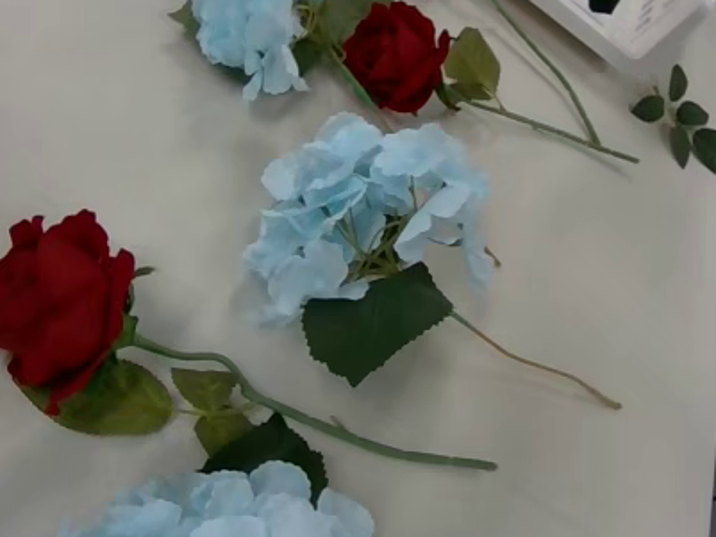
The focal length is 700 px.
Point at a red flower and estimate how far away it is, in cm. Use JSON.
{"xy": [61, 305], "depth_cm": 31.3}
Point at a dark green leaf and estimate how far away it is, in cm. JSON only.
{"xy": [352, 341], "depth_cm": 36.7}
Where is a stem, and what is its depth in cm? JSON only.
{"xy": [468, 325], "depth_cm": 50.5}
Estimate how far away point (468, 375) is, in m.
0.487
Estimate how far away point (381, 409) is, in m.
0.443
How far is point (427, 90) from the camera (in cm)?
55.0
